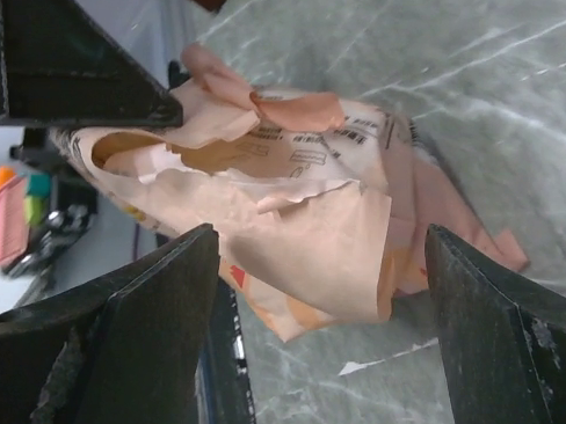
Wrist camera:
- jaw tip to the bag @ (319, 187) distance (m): 0.02
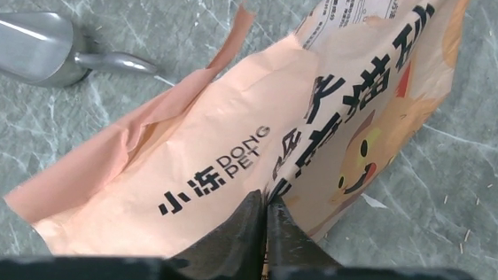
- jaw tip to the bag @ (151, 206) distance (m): 0.05
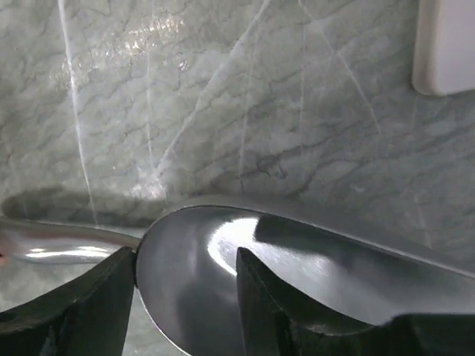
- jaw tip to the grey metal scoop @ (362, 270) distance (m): 0.08
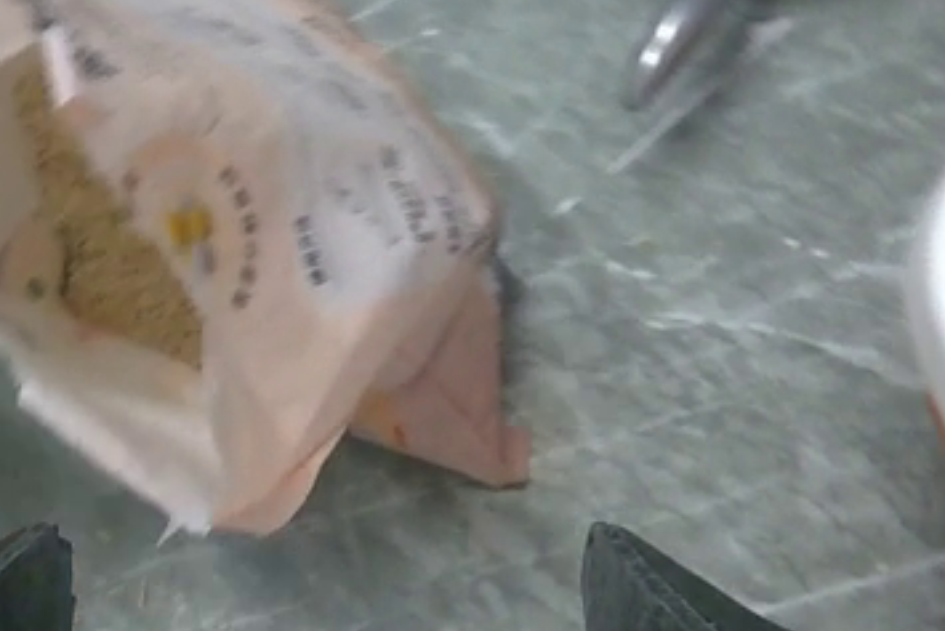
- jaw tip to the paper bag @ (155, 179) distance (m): 0.12
